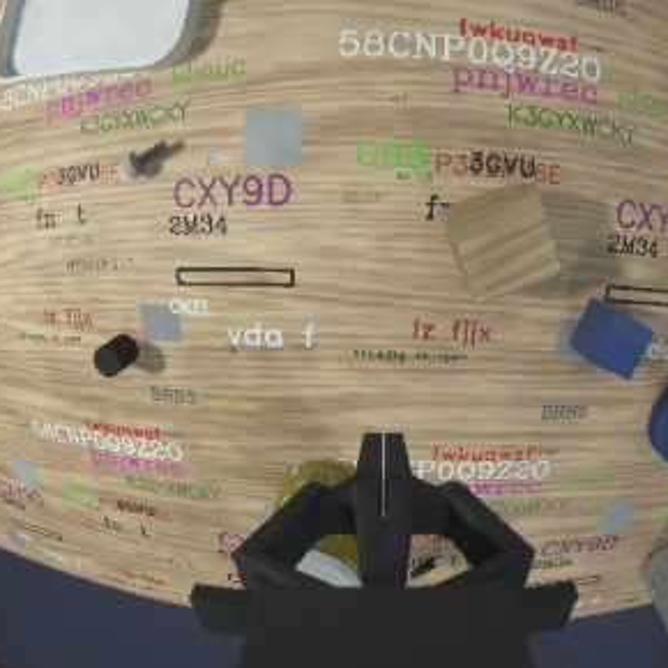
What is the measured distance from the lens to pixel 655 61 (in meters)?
0.223

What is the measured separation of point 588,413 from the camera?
319mm

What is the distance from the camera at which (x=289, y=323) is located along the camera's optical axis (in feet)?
1.057

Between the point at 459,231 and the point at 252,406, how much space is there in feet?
0.690

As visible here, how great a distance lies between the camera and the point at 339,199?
0.950 ft

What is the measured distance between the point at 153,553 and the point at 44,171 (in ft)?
1.311

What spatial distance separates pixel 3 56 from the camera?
0.266 meters

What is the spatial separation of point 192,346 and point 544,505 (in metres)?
0.336

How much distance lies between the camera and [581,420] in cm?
32.2

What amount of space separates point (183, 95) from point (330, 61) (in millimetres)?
108

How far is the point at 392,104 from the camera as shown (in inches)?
10.42

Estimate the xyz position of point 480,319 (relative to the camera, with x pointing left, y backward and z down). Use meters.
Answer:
(-0.104, -0.305, -0.011)

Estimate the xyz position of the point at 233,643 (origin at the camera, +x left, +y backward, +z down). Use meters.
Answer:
(0.579, -1.960, 1.660)

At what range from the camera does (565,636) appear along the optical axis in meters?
1.735
